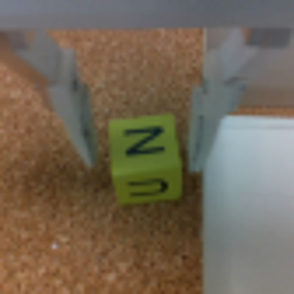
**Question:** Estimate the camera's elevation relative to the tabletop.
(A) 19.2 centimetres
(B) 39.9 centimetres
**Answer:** (A) 19.2 centimetres

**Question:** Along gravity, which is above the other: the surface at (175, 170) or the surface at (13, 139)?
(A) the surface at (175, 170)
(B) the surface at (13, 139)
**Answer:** (A) the surface at (175, 170)

